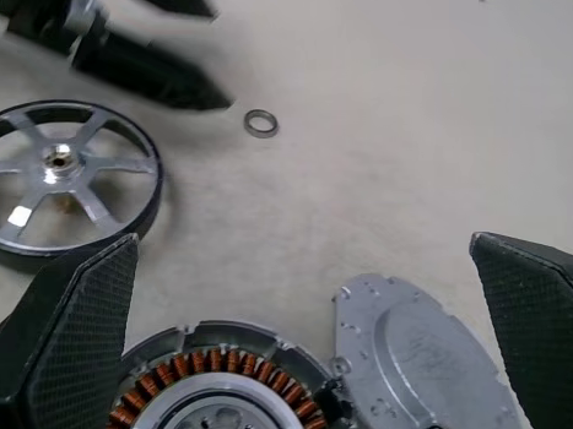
Depth difference? the surface at (203, 222) vs. the surface at (538, 428). (in centimeters)
14.3
Answer this for the image: the lid at (425, 381) closer to the camera than the surface at (246, 298)? Return a boolean.
True
how far is it the lid at (425, 381) to the surface at (246, 298)
(in centimeters)
7.9
